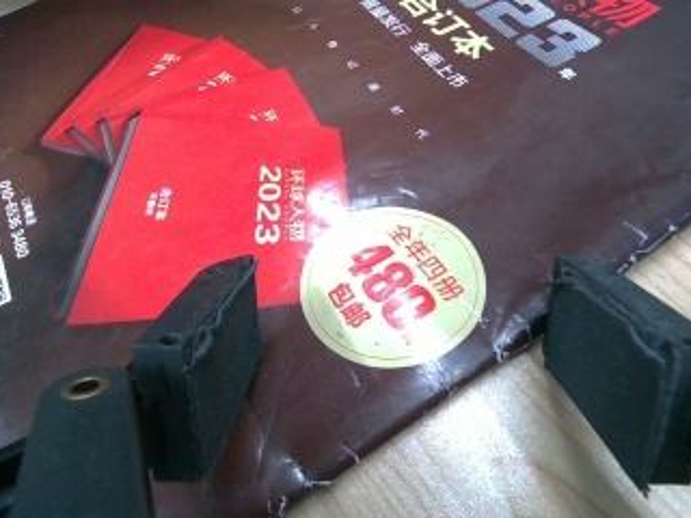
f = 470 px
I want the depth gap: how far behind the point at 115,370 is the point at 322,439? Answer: 3.2 cm.
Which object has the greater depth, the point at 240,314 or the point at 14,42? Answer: The point at 14,42.
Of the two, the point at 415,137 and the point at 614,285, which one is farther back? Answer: The point at 415,137.
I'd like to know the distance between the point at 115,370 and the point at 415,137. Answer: 10.0 cm.
